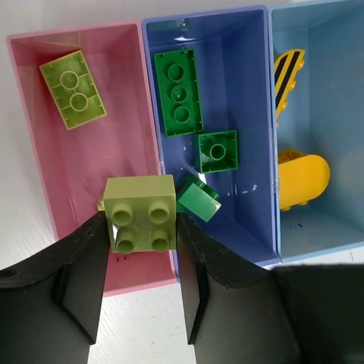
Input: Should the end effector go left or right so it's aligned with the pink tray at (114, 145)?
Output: Left
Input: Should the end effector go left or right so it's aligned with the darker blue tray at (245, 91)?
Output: Right
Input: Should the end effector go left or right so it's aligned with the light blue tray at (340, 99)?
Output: Right
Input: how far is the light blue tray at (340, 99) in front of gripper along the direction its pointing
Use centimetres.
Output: 10.7 centimetres
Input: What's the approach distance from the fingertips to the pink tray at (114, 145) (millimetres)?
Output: 100 millimetres
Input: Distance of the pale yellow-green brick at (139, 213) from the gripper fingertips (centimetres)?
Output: 1.3 centimetres
